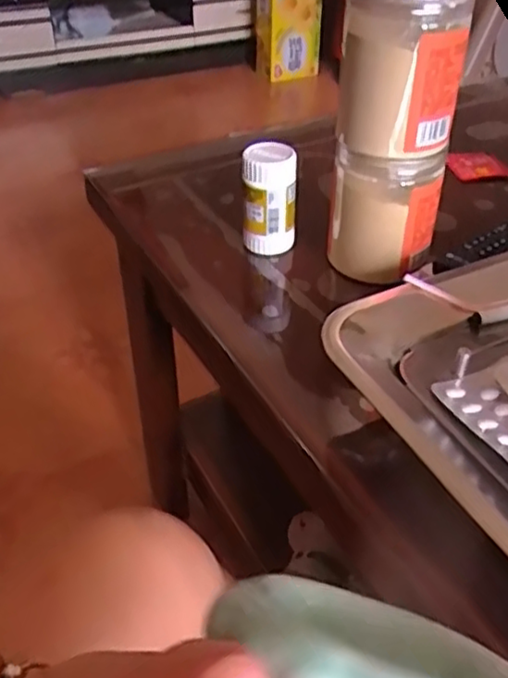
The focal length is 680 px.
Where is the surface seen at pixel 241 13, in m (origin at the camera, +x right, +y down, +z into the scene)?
(-0.043, -1.154, 2.335)

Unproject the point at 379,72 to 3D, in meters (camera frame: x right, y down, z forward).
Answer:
(0.084, -0.178, 0.441)

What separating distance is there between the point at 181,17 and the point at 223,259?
210.5 cm

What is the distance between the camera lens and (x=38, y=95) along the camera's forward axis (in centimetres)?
206.9

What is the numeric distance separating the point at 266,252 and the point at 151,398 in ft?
1.300

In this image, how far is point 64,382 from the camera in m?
1.267

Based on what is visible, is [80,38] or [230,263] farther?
[80,38]

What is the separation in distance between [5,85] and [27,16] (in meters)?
0.217

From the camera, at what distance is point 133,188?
67.0cm

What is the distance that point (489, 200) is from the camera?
26.22 inches

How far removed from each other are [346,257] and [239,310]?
12.6cm

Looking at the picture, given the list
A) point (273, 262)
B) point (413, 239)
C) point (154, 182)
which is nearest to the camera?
point (413, 239)

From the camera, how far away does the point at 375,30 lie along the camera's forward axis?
0.418 m

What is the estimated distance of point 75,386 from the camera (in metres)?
1.264

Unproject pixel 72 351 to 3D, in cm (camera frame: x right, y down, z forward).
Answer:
(-33.7, 2.2, 126.7)

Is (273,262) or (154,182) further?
(154,182)

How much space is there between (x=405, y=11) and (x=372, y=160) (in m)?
0.114

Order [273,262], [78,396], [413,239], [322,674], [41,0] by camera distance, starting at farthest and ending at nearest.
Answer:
[41,0] > [78,396] > [273,262] > [413,239] > [322,674]

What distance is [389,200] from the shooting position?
50.8cm

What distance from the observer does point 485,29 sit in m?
2.127

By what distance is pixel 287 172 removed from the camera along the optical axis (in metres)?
0.545

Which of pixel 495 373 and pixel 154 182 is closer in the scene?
pixel 495 373

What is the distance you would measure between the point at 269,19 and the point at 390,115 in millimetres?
2015
